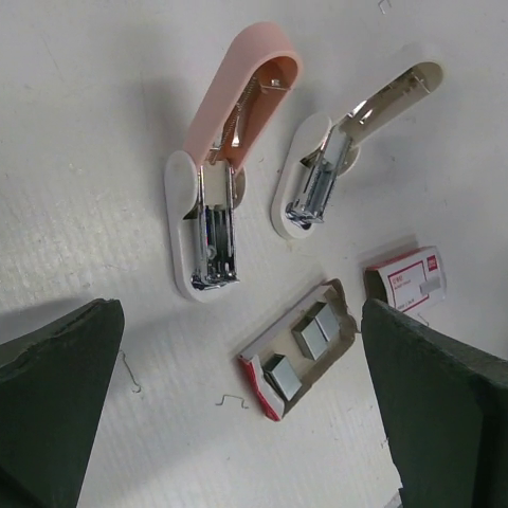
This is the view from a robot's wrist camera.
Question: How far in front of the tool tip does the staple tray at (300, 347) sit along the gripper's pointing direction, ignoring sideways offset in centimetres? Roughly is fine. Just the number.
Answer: 2

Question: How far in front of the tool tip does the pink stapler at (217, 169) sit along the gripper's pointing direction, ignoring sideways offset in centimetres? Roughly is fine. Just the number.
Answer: 6

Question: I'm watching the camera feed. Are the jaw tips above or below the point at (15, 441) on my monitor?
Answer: above

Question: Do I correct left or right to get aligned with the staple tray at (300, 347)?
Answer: right

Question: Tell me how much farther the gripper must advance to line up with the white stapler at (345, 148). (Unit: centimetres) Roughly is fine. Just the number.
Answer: 10

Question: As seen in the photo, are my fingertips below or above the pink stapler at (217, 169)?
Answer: below

